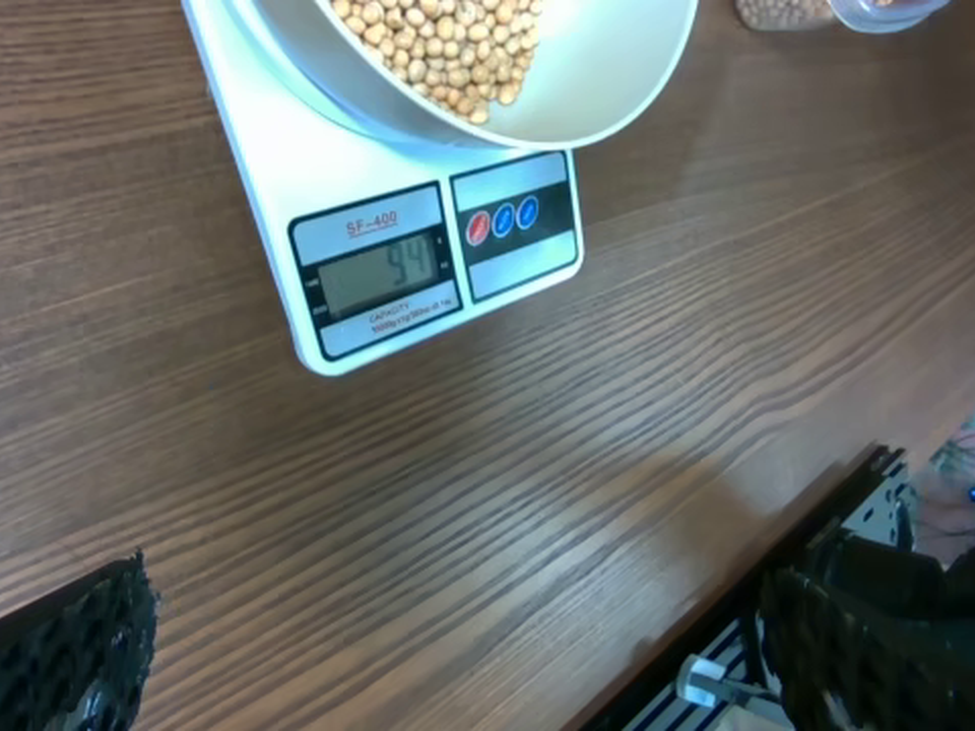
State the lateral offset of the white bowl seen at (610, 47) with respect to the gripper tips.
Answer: About 5.0 centimetres to the right, I think.
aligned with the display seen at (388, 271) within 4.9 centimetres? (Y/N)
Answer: Y
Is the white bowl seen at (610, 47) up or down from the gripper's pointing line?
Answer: Move up.
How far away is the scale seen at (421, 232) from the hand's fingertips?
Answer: Looks like 19.4 centimetres.
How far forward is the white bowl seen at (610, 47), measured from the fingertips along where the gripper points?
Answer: About 19.9 centimetres.
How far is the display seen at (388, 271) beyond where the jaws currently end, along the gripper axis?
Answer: I'd say 18.0 centimetres.
